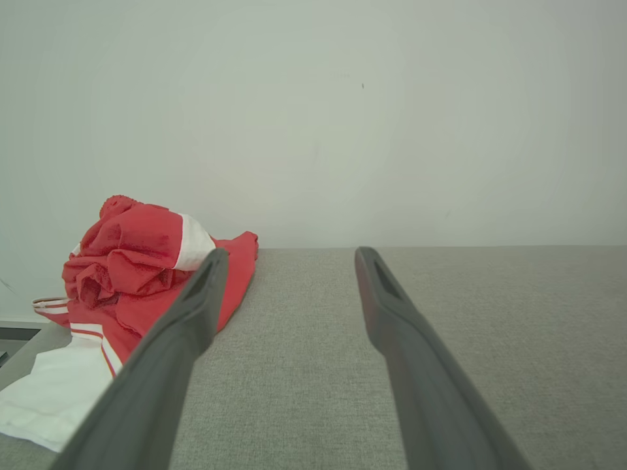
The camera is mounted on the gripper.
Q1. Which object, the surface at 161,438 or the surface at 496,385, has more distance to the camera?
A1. the surface at 496,385

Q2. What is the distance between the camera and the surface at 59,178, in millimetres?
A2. 619 millimetres

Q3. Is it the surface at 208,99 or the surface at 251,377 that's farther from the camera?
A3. the surface at 208,99

